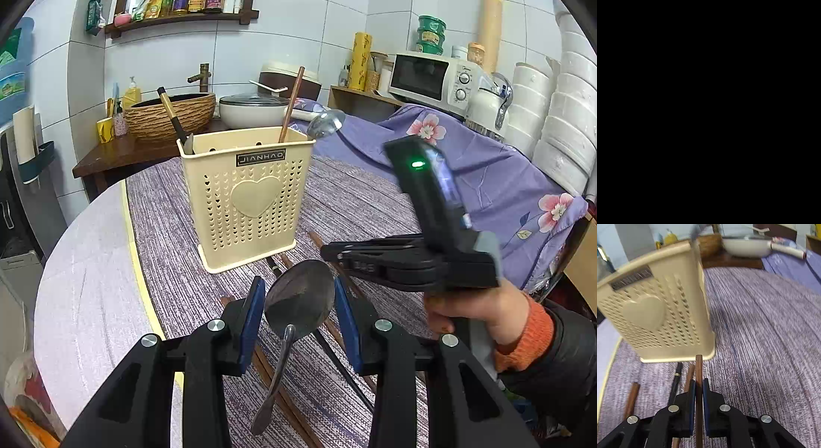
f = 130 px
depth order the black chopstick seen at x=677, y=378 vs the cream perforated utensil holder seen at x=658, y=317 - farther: the black chopstick
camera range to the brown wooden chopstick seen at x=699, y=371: 5.1 in
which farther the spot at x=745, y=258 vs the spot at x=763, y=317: the spot at x=745, y=258
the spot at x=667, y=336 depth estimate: 6.5 in
